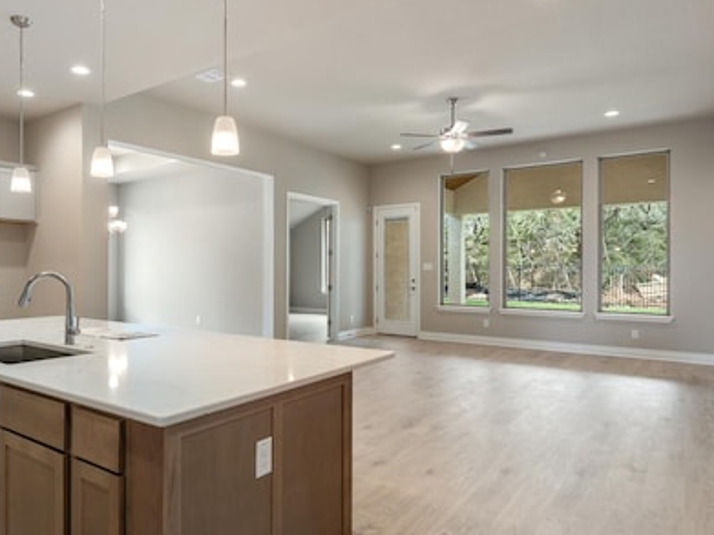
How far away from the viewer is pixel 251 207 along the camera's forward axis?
7840 mm

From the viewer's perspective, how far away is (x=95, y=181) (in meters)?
5.16

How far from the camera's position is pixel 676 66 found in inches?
219

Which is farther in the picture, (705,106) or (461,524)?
(705,106)

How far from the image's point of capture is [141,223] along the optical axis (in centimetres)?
963

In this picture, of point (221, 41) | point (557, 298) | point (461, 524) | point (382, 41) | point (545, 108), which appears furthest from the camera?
point (557, 298)

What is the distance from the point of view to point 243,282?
26.0ft

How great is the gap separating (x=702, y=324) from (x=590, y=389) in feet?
8.84

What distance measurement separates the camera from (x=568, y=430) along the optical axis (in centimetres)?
456

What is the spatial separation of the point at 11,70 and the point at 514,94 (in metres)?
4.90

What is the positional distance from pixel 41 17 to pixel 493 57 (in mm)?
3650

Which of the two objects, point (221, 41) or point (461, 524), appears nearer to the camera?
point (461, 524)

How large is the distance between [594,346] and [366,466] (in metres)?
5.70

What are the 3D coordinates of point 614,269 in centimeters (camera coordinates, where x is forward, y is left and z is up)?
(831, -346, -1)

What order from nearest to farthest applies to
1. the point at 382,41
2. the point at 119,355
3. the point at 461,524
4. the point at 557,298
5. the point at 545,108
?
the point at 119,355, the point at 461,524, the point at 382,41, the point at 545,108, the point at 557,298

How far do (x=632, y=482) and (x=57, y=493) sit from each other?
3.19 m

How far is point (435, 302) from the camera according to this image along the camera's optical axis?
9.43 m

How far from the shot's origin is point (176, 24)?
3.53 meters

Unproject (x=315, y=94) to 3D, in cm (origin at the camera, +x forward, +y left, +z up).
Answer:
(585, 46, 185)

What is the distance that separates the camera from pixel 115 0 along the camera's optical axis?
3152mm

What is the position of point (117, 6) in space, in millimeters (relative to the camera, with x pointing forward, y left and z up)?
(3224, 1487, 1630)

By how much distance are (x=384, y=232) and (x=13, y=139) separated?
6250 mm
